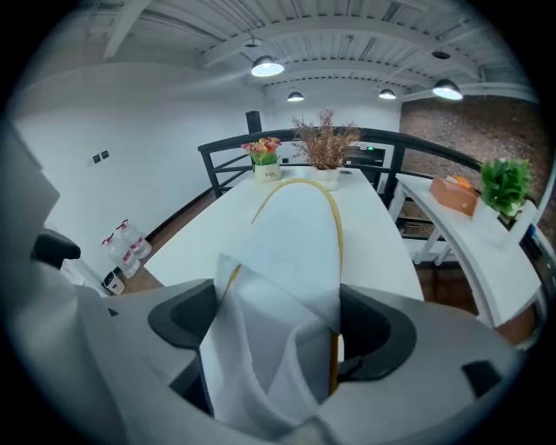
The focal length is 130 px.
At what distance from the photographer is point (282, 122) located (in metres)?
4.61

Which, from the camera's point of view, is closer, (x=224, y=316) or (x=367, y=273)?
(x=224, y=316)

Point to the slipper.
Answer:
[295,235]

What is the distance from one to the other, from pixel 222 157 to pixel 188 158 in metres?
0.88

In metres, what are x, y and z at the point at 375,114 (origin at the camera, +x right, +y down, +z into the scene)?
(3.812, -4.001, 3.486)

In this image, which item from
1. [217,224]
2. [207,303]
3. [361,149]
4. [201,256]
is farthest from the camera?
[361,149]

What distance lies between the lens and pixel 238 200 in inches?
18.89

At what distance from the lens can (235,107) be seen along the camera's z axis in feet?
9.26

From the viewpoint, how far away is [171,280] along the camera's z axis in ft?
0.72

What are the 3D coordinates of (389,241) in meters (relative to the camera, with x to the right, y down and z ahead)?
(0.256, 0.052, 0.240)

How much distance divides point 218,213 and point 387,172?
999 millimetres

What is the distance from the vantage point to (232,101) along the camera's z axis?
2642 millimetres

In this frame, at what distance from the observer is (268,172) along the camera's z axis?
0.57 m

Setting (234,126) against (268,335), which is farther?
(234,126)

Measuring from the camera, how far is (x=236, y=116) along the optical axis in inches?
115.84

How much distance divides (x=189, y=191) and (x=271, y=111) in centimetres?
466.8

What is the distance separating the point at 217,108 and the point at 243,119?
3.581ft

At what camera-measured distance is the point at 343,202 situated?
38.9cm
